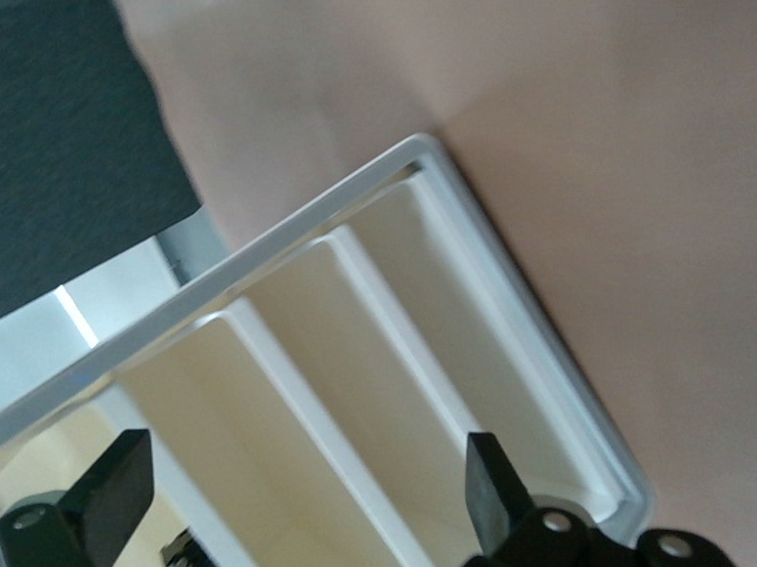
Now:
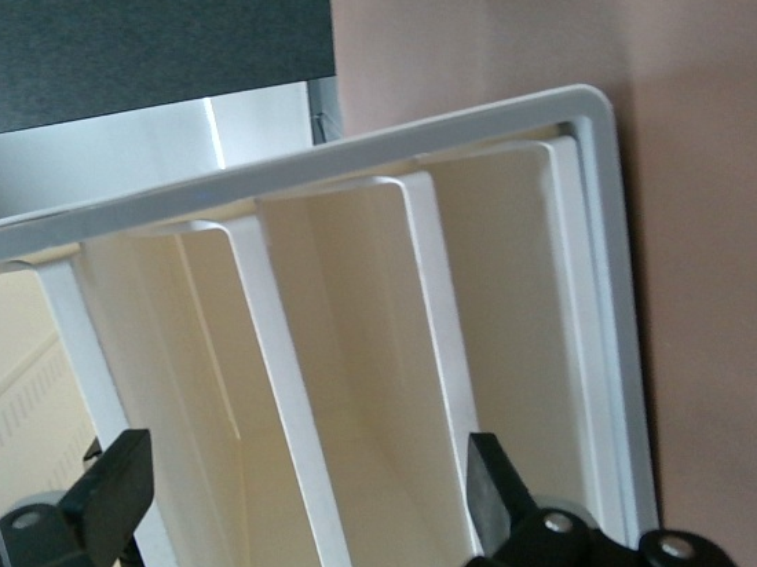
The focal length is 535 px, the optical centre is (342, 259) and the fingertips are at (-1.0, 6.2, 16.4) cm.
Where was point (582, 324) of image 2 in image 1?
[493, 296]
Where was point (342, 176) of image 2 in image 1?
[282, 253]
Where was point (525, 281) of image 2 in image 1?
[435, 283]
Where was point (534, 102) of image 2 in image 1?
[388, 156]
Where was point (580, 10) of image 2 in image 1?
[387, 91]
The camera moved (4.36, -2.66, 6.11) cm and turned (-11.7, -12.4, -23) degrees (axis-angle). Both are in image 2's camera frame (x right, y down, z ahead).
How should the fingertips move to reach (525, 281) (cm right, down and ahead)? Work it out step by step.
In image 1: (435, 283)
Lens distortion: small
Without the rotation = (435, 283) rotated by (11.7, 12.4, 23) degrees = (563, 235)
Shift in y = 235 - 281 = -46 px
Pixels from centre = 235 - 259 = -24 px
Depth = (focal length * move down - pixels from centre * move ahead) / shift = (535 * (-2.66) - (-24) * 6.11) / (-46) = (-1423.1 - (-146.64)) / (-46) = -1276.46 / (-46) = 27.7 cm
Right of the camera = (x - centre x) * depth / focal length = (525 - 342) * 27.7 / 535 = 9.5 cm
Down from the camera = (y - centre y) * depth / focal length = (281 - 259) * 27.7 / 535 = 1.1 cm
Offset = (right, down, depth) - fingertips = (9.5, 1.1, 27.7) - (-1.0, 6.2, 16.4) = (10.5, -5.1, 11.3) cm
Would the fingertips close on that exact spot? no
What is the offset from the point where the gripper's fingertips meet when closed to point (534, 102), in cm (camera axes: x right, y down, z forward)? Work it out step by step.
In image 1: (388, 156)
Lens distortion: small
Without the rotation = (388, 156) rotated by (11.7, 12.4, 23) degrees = (578, 85)
Shift in x = 578 - 534 = 44 px
Pixels from centre = 578 - 342 = 236 px
Depth = (focal length * move right - pixels from centre * move ahead) / shift = (535 * 4.36 - 236 * 6.11) / 44 = (2332.6 - 1441.96) / 44 = 890.64 / 44 = 20.2 cm
Right of the camera = (x - centre x) * depth / focal length = (534 - 342) * 20.2 / 535 = 7.2 cm
Down from the camera = (y - centre y) * depth / focal length = (102 - 259) * 20.2 / 535 = -5.9 cm
Offset = (right, down, depth) - fingertips = (7.2, -5.9, 20.2) - (-1.0, 6.2, 16.4) = (8.2, -12.1, 3.8) cm
Would the fingertips close on that exact spot? no
